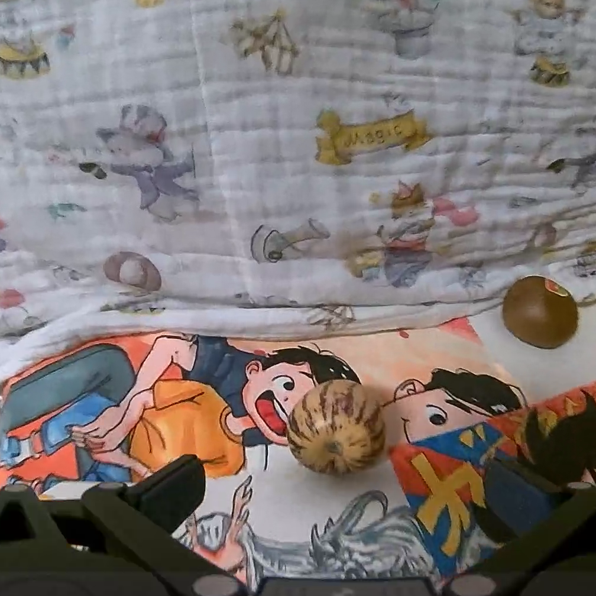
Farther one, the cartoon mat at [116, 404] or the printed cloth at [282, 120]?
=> the cartoon mat
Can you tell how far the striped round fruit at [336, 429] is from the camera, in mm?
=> It's about 218 mm away.
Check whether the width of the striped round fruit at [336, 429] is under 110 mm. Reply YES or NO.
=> YES
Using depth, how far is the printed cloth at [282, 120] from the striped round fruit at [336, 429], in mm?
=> It comes to 163 mm.
